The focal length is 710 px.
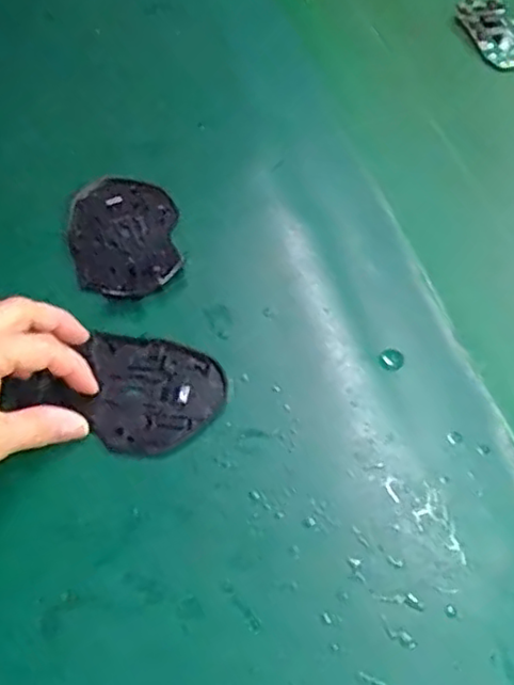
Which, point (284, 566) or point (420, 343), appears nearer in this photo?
point (284, 566)

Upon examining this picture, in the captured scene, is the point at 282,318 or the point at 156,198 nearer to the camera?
the point at 282,318

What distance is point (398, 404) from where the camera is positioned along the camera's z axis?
401 mm

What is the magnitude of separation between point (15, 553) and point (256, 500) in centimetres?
12.7

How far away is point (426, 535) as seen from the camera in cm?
35.4

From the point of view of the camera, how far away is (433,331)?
0.423 m

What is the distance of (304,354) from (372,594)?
0.144 metres

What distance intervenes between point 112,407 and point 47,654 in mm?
136

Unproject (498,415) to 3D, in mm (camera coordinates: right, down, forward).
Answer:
(133, 40, 390)

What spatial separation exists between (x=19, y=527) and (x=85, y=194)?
246mm

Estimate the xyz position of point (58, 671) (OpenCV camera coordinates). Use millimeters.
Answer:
(-94, 156, 331)

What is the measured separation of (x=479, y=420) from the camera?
0.388 metres

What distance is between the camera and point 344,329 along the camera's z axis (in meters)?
0.432

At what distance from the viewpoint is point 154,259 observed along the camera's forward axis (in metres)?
0.465

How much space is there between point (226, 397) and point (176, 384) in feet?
0.101

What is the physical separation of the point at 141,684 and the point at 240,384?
0.166m

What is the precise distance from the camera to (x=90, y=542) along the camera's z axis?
365 mm

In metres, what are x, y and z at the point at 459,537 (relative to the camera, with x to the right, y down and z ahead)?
(0.102, 0.098, 0.353)

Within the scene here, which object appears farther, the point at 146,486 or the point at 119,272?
the point at 119,272

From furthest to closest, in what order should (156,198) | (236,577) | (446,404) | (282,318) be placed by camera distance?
(156,198) > (282,318) > (446,404) > (236,577)

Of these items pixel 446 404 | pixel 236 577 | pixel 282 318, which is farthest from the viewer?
pixel 282 318

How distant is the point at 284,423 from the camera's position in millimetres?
396

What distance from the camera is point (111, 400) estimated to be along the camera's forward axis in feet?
1.355
